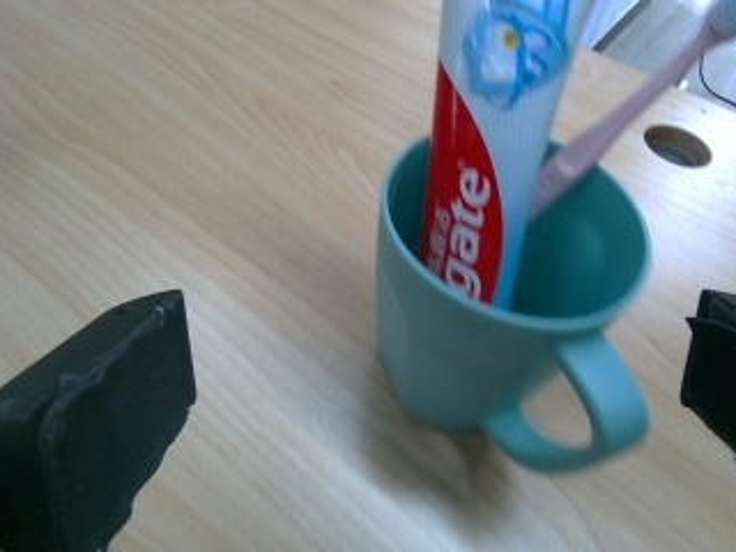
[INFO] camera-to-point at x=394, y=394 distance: 225 mm
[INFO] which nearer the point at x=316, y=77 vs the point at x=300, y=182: the point at x=300, y=182
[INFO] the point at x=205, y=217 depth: 282 mm
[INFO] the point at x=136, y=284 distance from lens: 252 mm
